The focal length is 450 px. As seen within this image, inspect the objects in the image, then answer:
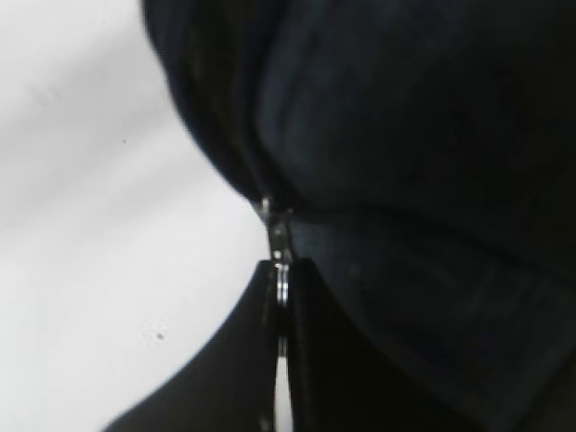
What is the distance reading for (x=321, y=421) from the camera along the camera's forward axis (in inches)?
2.34

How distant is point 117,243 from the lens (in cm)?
18.4

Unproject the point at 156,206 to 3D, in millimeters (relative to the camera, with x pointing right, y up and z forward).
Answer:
(-54, 4, 189)

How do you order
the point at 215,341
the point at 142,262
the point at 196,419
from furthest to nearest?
the point at 142,262 > the point at 215,341 > the point at 196,419

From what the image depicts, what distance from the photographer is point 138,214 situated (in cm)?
18.8

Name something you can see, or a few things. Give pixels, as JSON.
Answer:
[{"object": "zipper slider", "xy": [280, 229]}]

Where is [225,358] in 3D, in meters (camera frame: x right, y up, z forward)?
(-0.010, -0.023, 0.077)

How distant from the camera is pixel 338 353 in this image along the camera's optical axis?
78 millimetres

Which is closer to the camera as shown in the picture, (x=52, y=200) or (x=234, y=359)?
(x=234, y=359)

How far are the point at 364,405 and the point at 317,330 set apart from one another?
23mm

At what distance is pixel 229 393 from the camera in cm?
6.6

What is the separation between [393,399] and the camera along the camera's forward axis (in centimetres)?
6.5

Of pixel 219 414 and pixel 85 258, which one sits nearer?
pixel 219 414

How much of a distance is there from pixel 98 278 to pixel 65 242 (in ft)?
0.08

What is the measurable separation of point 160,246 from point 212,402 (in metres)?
0.12

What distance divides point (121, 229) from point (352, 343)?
0.13 meters

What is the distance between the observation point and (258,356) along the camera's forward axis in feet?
0.25

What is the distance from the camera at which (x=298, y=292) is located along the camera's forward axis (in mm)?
99
